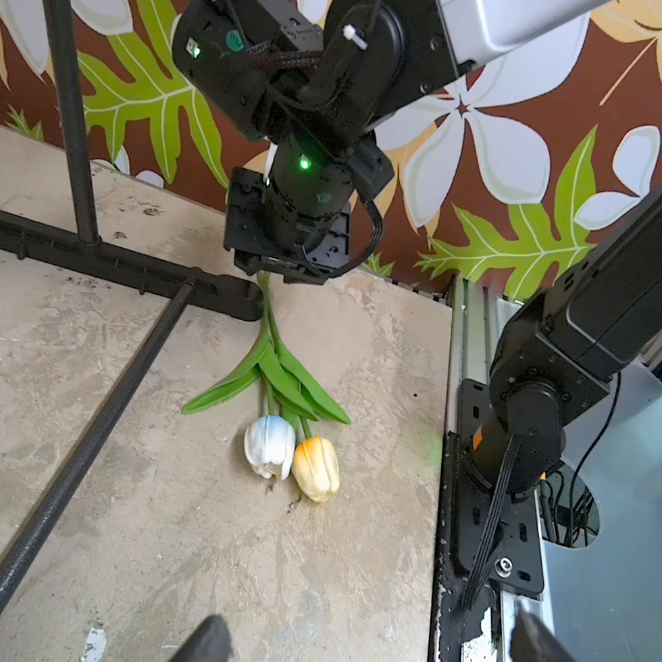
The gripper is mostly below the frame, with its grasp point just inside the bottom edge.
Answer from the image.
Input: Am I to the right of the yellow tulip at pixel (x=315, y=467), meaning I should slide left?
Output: yes
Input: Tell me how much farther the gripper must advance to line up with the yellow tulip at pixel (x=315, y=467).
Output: 206 mm
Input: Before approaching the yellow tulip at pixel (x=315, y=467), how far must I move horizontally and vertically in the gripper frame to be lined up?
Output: 44 mm left, 112 mm down
